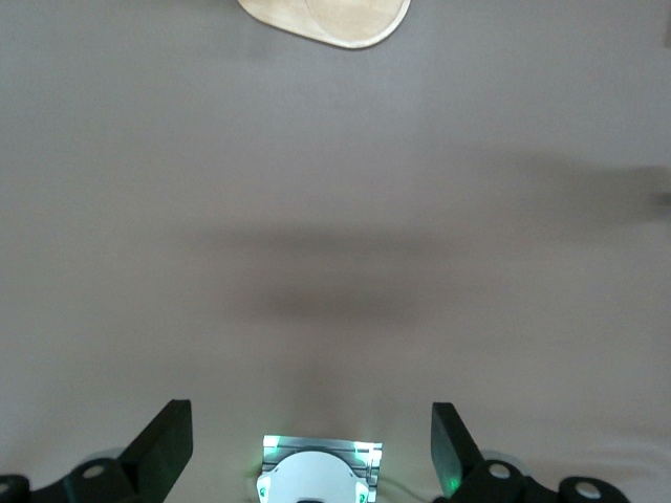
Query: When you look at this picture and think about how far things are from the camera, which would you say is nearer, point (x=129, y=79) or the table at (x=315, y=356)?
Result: point (x=129, y=79)
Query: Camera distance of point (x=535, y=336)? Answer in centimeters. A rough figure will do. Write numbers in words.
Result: sixty-one centimetres
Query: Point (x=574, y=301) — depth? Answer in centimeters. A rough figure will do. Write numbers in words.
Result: fifty-nine centimetres
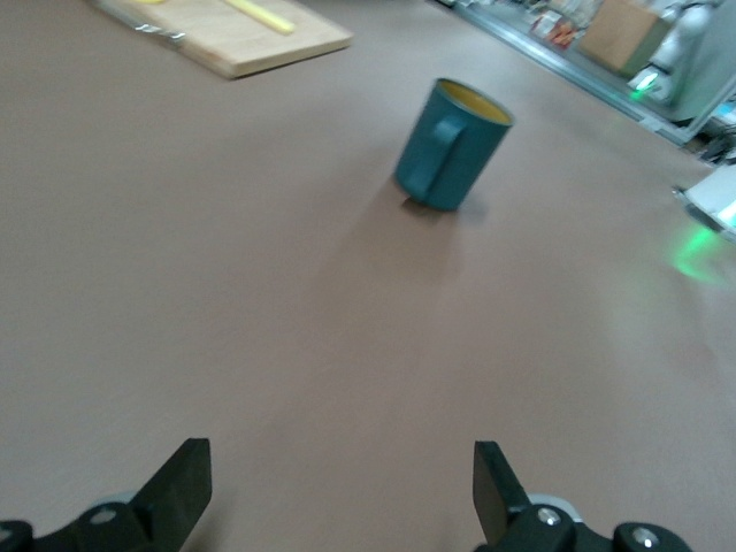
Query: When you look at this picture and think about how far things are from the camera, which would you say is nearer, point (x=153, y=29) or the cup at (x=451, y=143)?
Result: the cup at (x=451, y=143)
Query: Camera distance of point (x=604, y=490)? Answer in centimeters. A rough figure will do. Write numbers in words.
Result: twenty-six centimetres
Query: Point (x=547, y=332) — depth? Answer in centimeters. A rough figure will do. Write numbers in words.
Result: thirty-five centimetres
